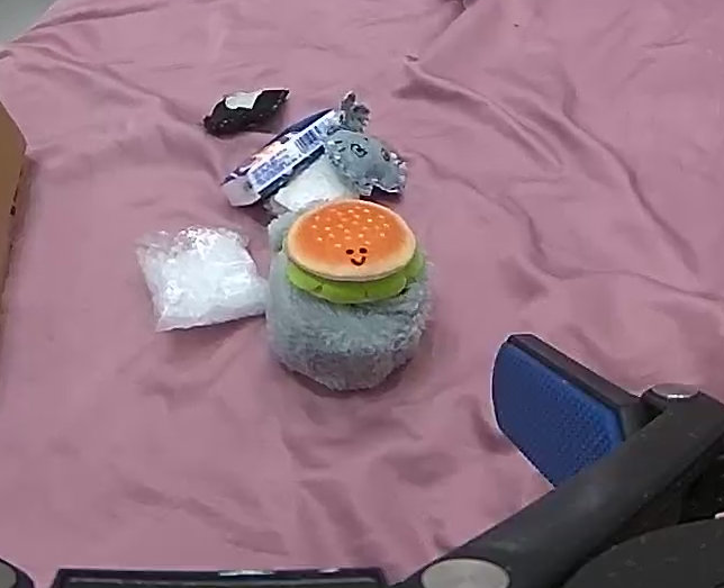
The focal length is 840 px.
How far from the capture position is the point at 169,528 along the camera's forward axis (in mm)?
399

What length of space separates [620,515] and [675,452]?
0.014 metres

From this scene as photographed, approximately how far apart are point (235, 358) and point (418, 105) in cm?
21.7

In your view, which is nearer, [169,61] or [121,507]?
[121,507]

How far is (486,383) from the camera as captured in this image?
410 mm

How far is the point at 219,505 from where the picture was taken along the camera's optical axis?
0.402 metres

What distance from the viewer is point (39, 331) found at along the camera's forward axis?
0.488 m

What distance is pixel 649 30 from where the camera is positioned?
554mm

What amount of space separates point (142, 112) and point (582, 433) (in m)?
0.528

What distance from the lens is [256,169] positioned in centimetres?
48.0

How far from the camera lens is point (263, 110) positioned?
54.9 cm

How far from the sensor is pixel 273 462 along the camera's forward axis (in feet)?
1.353

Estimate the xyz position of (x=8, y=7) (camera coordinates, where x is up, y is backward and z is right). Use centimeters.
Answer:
(59.0, -157.5, -73.6)

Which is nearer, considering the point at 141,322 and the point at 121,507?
the point at 121,507

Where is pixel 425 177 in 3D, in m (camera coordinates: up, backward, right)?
(0.070, -0.507, 0.039)

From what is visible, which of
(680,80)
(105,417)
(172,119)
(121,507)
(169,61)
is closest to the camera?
(121,507)

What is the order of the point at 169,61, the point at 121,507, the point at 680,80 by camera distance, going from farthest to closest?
the point at 169,61
the point at 680,80
the point at 121,507

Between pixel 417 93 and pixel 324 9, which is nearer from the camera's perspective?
pixel 417 93

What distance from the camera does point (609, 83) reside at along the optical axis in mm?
533

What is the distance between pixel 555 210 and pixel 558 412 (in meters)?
0.377

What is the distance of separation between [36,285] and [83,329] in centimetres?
5.6

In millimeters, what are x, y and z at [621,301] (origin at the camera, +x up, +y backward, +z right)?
(-7, -411, 131)

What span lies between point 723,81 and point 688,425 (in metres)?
0.498
